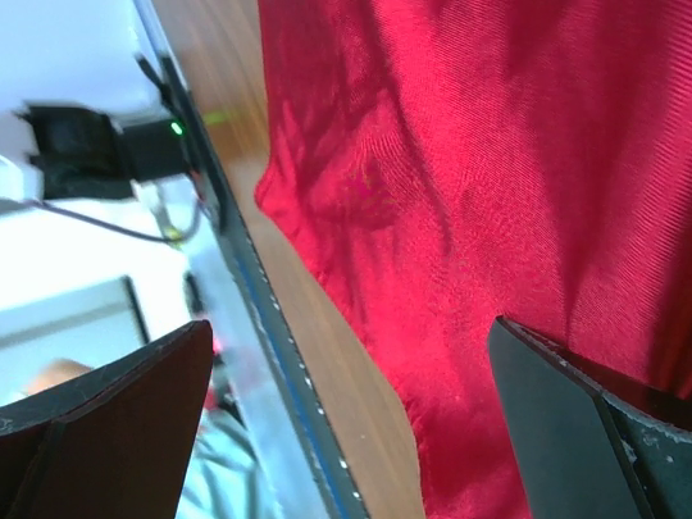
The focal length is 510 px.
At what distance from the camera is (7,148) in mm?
420

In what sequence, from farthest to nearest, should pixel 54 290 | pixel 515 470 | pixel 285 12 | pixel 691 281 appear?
pixel 54 290 > pixel 285 12 > pixel 515 470 > pixel 691 281

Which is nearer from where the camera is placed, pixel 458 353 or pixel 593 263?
pixel 593 263

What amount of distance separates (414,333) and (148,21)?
56.1cm

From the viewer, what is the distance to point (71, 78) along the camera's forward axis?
75.0cm

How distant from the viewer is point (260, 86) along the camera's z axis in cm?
29.4

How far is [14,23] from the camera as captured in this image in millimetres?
648

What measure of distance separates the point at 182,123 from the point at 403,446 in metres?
0.394

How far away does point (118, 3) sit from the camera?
68.1cm

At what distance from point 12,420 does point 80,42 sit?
77.9cm

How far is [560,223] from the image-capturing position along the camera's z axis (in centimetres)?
11.4

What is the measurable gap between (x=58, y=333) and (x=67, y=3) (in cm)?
225.9

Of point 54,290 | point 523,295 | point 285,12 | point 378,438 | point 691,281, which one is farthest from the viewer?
point 54,290

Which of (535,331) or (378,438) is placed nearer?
(535,331)

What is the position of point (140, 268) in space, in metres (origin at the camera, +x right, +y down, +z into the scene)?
(-1.032, 0.046, 2.546)

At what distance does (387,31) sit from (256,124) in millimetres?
183

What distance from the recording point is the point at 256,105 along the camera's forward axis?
0.310 meters

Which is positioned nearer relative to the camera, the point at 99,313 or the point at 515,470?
the point at 515,470

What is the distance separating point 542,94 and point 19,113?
0.471m

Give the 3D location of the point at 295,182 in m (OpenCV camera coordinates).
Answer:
(-0.026, -0.039, 0.260)

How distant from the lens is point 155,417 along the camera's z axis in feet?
0.354

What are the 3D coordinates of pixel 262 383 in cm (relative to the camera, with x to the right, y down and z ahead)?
(-9.7, 14.4, 58.3)

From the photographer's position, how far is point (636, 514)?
2.88 inches
